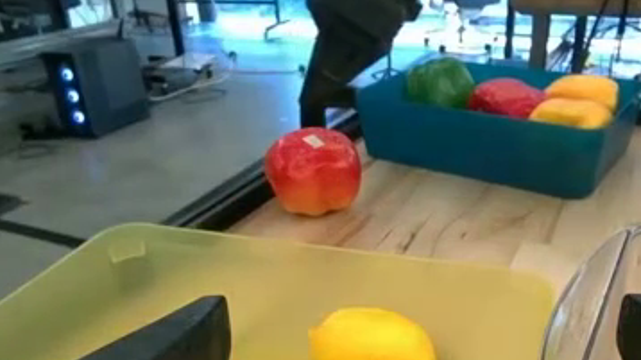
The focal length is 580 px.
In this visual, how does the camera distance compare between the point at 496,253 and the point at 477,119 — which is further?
the point at 477,119

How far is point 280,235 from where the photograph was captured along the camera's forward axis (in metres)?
0.471

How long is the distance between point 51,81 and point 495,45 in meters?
3.091

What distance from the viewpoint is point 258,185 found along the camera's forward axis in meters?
0.523

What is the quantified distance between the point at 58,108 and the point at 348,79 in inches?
136.06

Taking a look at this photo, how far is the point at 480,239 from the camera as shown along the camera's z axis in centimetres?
43.9

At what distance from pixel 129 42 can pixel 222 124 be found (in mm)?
727

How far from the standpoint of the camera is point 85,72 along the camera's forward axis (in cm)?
335.7

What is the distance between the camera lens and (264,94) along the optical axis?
13.494 ft

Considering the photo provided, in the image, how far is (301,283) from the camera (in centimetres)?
32.3

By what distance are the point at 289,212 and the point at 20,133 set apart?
139.78 inches

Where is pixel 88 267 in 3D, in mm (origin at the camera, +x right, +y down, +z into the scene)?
(-132, 51, 340)

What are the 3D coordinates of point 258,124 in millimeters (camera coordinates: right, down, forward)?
(-356, -322, 3515)

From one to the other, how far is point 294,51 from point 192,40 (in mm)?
971

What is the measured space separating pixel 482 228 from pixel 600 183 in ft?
0.473

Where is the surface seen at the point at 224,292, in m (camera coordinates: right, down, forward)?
(-0.056, 0.067, 0.346)

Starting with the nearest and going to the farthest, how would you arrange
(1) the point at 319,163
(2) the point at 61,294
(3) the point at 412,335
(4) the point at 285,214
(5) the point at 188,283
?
(3) the point at 412,335 → (2) the point at 61,294 → (5) the point at 188,283 → (1) the point at 319,163 → (4) the point at 285,214

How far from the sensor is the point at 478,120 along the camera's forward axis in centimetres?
51.3

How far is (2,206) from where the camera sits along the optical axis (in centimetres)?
266.8

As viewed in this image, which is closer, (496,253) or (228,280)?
(228,280)

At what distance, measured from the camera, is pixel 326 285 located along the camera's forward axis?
12.50 inches

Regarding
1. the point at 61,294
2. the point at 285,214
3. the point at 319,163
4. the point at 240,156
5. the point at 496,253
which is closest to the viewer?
the point at 61,294

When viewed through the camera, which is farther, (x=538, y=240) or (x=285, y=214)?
(x=285, y=214)
